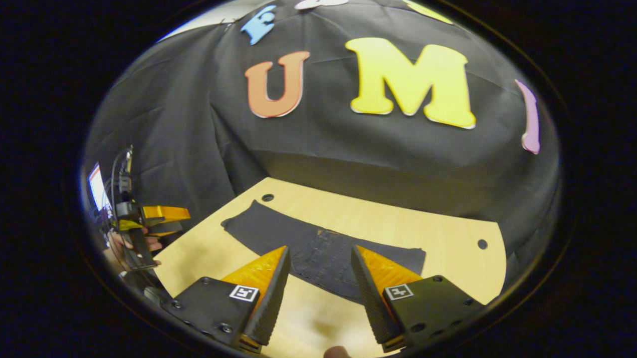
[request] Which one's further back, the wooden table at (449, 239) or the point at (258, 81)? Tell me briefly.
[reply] The point at (258, 81), by depth.
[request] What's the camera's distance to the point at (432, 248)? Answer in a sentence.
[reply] The camera is 34.9 cm from the point at (432, 248).
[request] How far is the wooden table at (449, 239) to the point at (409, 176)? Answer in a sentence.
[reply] I'd say 28.5 cm.
